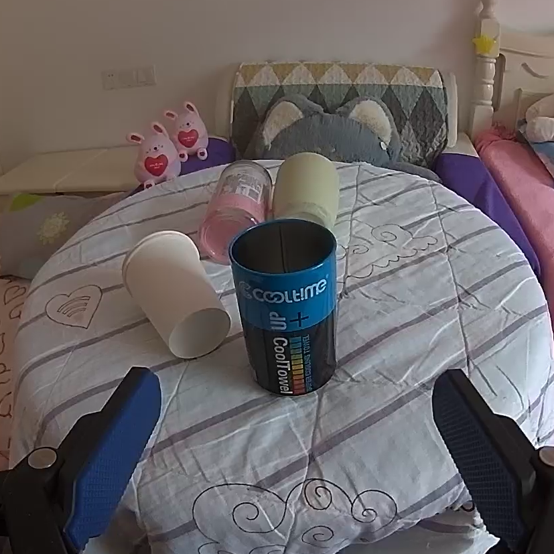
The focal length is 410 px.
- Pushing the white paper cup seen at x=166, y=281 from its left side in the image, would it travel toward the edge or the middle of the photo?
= the middle
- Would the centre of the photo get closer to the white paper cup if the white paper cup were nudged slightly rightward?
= yes
